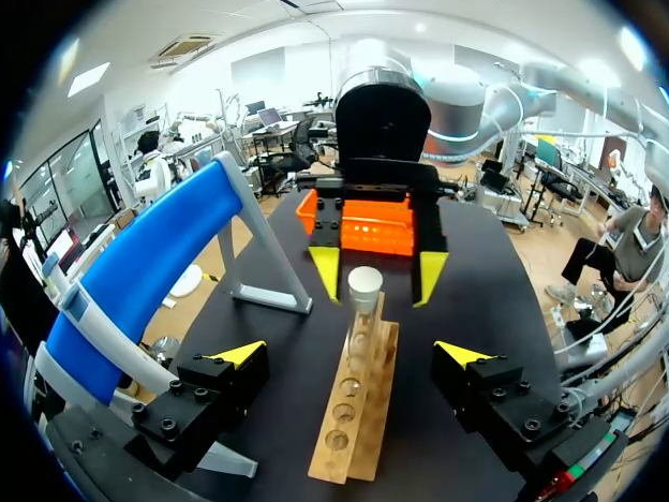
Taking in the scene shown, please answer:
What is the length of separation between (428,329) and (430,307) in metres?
0.048

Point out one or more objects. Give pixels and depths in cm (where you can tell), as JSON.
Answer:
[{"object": "rack", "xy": [354, 416], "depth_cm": 17.9}, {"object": "tube", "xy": [362, 315]}]

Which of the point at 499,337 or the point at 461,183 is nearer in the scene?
the point at 499,337

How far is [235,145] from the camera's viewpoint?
242.1 cm

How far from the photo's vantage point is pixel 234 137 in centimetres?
237.8

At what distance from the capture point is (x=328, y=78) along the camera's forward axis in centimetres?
397.2

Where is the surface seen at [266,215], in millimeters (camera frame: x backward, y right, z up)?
(-2276, -707, 375)

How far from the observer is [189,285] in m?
1.469

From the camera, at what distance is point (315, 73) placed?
12.914ft

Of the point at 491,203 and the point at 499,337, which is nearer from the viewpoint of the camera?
the point at 499,337

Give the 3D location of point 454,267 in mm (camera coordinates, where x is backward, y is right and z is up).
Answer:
(-436, 253, -34)

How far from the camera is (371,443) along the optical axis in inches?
7.90

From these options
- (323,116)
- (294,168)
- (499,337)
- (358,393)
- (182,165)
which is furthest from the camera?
(323,116)

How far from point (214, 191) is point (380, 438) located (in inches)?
13.75

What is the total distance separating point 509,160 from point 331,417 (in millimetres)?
2632

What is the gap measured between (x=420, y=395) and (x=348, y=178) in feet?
0.950

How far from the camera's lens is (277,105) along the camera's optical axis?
4.592 meters

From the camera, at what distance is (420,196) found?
18.4cm
